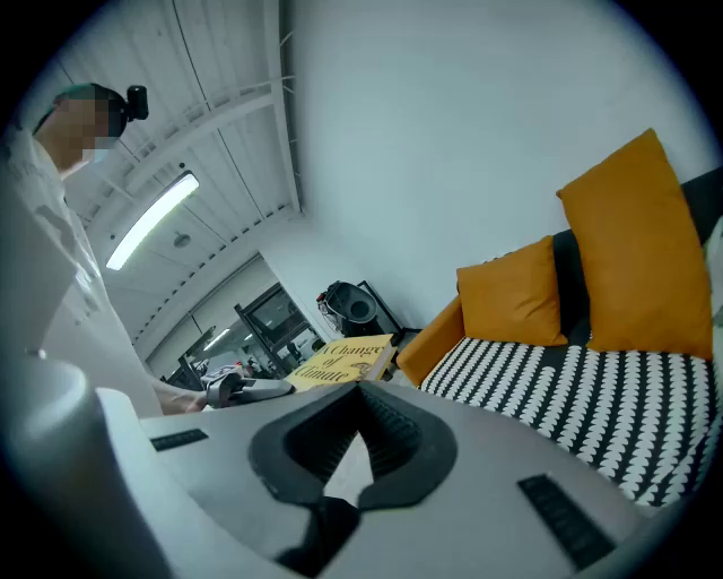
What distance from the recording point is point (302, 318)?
2.705m

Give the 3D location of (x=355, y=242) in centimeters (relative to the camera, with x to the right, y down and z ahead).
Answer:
(-8.8, -58.1, 191.8)

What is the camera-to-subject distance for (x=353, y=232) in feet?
5.965

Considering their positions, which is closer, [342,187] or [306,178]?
[342,187]

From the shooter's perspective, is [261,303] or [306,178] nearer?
[306,178]

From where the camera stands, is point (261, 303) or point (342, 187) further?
point (261, 303)

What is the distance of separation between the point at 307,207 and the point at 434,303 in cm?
223.3

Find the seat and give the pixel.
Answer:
(565, 386)

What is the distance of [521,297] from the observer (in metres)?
0.467

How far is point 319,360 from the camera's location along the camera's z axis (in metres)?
0.307

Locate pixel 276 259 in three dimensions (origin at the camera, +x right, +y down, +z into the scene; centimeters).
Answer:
(-136.2, -52.5, 248.9)

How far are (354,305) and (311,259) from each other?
1.464 metres

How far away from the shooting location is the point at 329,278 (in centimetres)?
256.5

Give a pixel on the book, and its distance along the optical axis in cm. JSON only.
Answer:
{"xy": [339, 359], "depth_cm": 28.9}

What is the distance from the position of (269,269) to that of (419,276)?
2.369 metres

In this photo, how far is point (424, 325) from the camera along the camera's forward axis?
183.2cm

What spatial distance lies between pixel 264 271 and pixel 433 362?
9.019 ft

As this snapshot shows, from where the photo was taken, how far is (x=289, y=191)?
2.182m

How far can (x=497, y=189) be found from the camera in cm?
53.1
